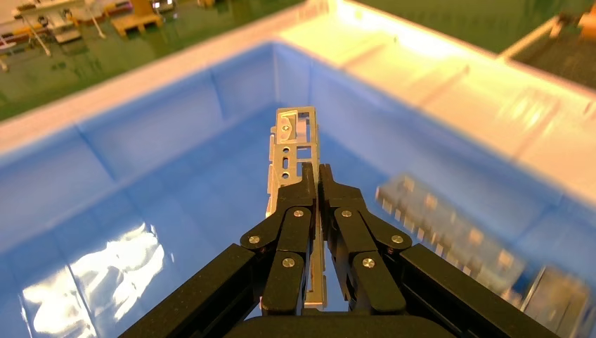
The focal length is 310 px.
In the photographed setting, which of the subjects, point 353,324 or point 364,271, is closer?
point 353,324

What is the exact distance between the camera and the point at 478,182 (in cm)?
22.8

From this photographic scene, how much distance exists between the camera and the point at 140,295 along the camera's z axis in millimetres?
228

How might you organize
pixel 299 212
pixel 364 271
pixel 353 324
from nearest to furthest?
pixel 353 324
pixel 364 271
pixel 299 212

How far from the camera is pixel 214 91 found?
12.50 inches

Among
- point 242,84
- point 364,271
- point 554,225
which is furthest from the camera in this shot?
point 242,84

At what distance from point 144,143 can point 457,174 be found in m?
0.281

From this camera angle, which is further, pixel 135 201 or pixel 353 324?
pixel 135 201

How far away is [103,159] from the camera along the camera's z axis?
0.907 ft

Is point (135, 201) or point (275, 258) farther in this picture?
point (135, 201)

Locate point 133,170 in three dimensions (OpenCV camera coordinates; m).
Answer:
(-0.163, -0.002, 0.299)

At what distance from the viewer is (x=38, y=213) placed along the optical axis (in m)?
0.261

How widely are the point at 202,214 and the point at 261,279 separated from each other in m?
0.184

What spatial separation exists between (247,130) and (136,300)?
19.4cm

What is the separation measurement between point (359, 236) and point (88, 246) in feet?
0.823

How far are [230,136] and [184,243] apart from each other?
0.130 meters

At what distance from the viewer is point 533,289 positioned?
20.6 cm

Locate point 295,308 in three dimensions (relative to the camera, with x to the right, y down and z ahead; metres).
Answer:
(-0.001, 0.034, 0.077)

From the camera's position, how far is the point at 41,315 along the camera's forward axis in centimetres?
22.1

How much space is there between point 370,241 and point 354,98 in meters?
0.205

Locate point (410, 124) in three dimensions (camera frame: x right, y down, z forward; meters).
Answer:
(0.092, -0.039, 0.251)

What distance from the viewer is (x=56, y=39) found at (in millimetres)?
2178

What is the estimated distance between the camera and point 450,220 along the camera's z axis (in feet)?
0.800
